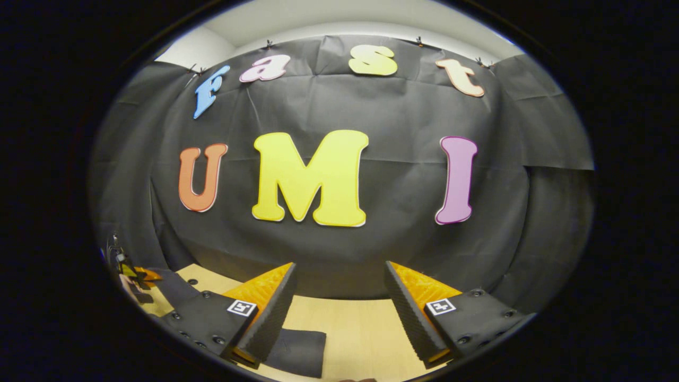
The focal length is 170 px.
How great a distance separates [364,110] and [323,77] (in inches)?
9.35

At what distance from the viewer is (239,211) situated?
0.504m

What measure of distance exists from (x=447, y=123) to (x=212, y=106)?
96.1cm

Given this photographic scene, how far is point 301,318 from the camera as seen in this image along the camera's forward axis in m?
0.413

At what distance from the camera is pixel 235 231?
1.664 feet

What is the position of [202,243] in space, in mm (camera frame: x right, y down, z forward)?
(-589, 231, 519)

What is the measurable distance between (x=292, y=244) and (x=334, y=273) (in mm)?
173

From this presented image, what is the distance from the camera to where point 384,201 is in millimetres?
464

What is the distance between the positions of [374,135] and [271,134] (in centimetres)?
32.9

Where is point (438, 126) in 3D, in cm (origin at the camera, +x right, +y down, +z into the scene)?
(32.8, -26.1, 45.1)

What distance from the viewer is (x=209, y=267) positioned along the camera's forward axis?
0.548 meters

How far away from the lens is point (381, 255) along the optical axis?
474mm

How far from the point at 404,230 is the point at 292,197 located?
0.348 metres

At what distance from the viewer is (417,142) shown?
0.460m

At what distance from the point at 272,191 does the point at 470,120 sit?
29.45 inches

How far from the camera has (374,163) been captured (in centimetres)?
46.7

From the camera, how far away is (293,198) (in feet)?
1.589

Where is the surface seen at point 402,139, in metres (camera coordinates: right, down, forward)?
(0.190, -0.194, 0.465)

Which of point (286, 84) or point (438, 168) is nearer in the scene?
point (438, 168)

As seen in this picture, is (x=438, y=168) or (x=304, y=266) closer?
(x=438, y=168)

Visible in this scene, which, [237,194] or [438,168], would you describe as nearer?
[438,168]
